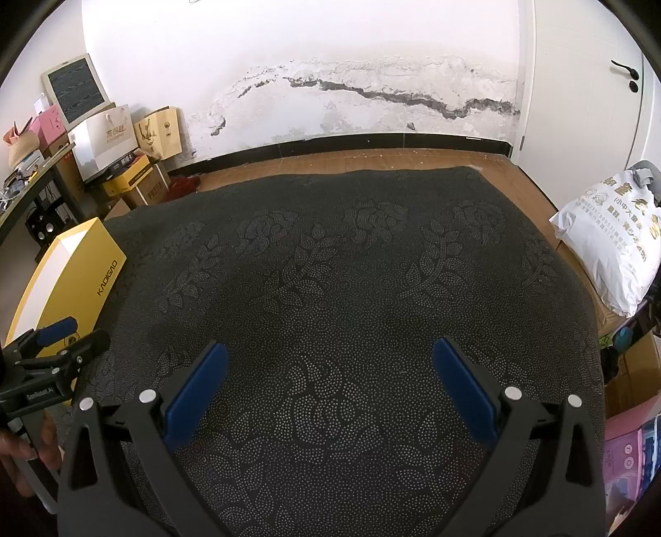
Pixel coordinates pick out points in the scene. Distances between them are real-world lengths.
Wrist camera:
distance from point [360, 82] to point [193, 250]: 136 cm
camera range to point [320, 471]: 16 cm
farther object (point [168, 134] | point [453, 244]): point [168, 134]
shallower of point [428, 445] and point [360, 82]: point [428, 445]
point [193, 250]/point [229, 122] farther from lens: point [229, 122]
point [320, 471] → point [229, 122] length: 172 cm
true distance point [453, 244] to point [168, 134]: 172 cm
